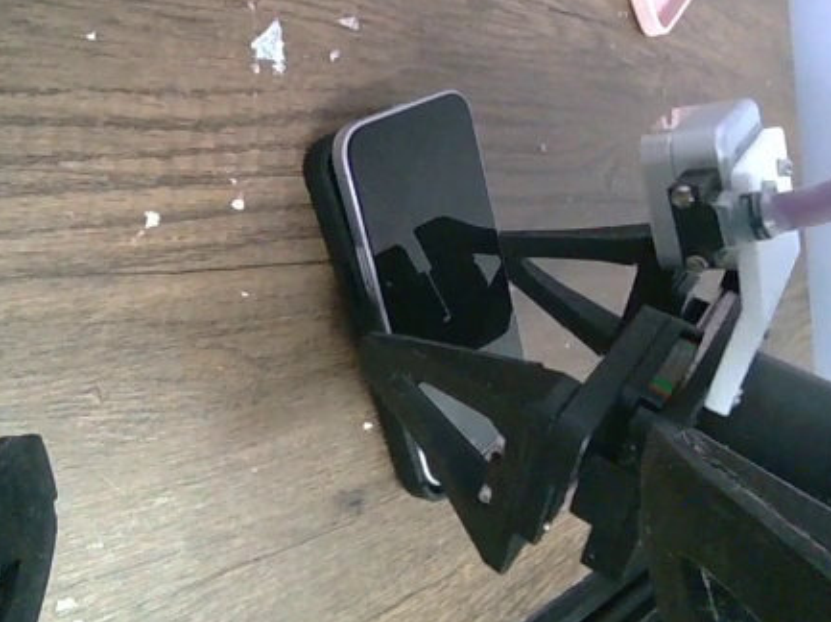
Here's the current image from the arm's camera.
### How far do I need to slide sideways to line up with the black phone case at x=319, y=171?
Best guess: 0.9cm to the left.

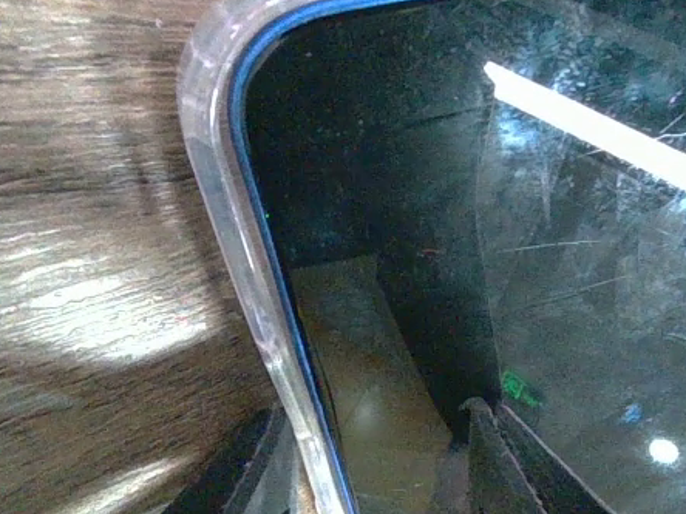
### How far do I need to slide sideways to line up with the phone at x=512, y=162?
Best guess: 1.8cm to the right.

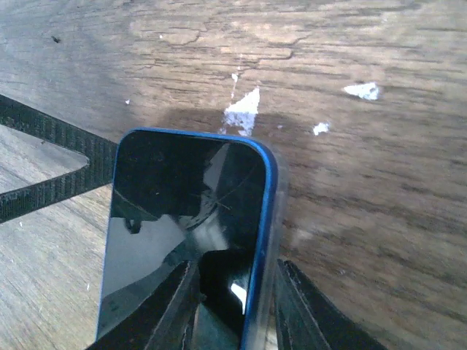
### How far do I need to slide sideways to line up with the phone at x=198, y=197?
Best guess: 1.3cm to the left.

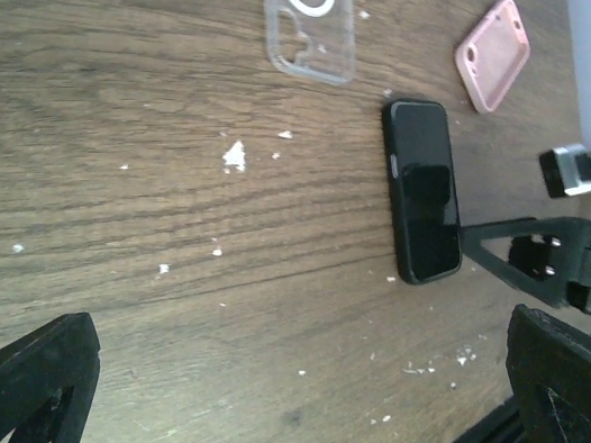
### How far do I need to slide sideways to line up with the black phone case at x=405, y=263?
Best guess: 8.3cm to the right.

